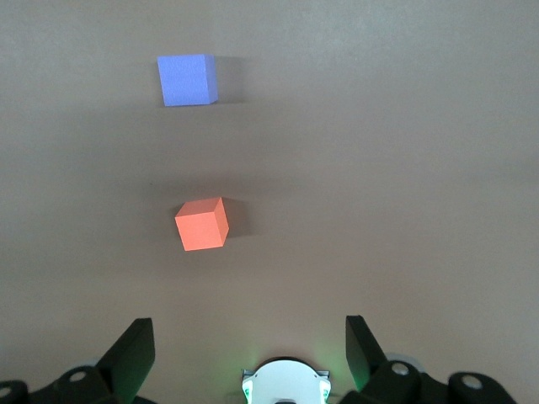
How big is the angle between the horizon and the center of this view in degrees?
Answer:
67
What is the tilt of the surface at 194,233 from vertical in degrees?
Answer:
90
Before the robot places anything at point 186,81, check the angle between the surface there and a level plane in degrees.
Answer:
1
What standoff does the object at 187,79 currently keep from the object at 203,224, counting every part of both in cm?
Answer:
15.2
